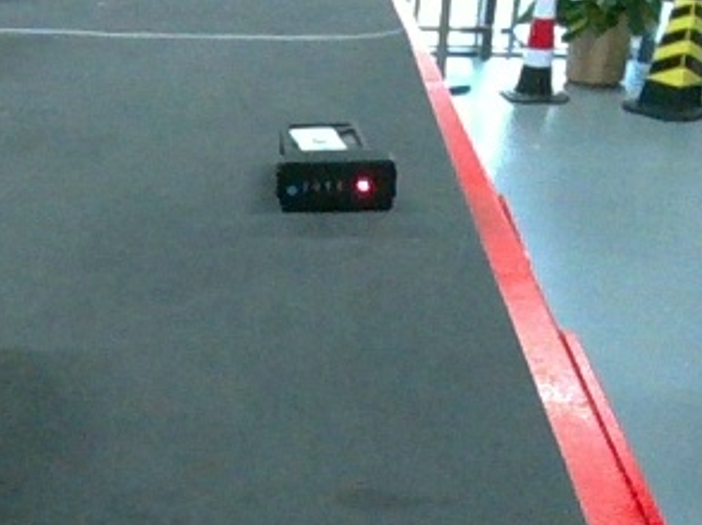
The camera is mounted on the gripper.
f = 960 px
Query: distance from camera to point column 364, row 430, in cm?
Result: 51.7
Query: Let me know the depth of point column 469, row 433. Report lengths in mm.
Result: 520
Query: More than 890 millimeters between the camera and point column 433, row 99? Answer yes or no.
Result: yes
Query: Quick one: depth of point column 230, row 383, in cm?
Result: 55.8
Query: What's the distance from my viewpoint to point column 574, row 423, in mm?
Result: 544
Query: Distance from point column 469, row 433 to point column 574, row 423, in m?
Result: 0.066
